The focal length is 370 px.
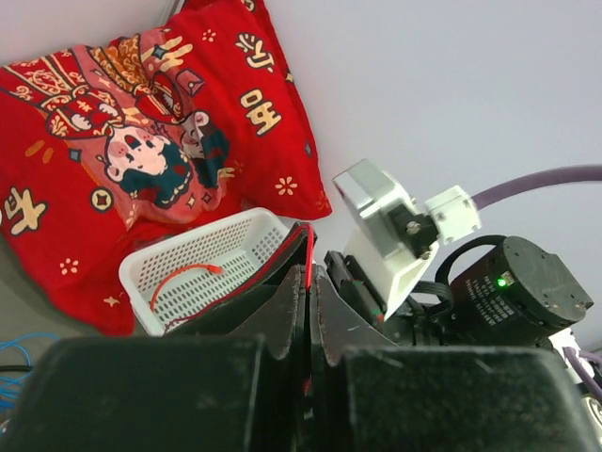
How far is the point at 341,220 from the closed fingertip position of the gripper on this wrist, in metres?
0.651

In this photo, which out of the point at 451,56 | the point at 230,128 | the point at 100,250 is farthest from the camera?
the point at 230,128

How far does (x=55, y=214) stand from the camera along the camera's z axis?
0.505m

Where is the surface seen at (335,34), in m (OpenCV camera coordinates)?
(0.053, -0.343, 0.652)

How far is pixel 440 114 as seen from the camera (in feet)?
2.046

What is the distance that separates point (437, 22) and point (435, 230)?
54.1 cm

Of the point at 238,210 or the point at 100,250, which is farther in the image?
the point at 238,210

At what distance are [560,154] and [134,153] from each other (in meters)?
0.673

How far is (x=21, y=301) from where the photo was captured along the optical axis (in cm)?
50.3

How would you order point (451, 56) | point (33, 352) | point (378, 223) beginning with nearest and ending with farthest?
point (378, 223)
point (33, 352)
point (451, 56)

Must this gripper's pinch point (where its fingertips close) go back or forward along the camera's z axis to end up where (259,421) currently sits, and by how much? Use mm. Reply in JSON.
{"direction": "back", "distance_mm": 107}

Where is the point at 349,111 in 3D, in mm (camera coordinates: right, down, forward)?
(82, -217, 694)

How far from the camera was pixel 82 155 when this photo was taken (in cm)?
52.8

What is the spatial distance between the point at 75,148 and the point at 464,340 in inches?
21.89

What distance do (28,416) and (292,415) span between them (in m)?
0.045

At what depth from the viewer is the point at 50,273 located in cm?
49.7

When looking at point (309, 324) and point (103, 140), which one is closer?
point (309, 324)

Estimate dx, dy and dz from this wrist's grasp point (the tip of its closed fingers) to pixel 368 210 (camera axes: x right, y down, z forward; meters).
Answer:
(0.028, -0.027, 0.021)

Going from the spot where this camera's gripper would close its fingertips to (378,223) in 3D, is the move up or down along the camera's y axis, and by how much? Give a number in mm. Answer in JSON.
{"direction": "up", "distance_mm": 21}

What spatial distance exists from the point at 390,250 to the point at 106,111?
56.3cm

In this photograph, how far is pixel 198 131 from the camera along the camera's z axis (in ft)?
2.120

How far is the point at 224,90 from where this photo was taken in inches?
24.93

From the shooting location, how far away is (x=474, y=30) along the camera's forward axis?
55.8 centimetres

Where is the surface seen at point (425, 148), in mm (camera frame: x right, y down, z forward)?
(214, -140, 656)

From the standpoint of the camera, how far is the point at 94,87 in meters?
0.585

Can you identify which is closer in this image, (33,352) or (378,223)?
(378,223)

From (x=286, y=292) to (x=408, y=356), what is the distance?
0.080 metres
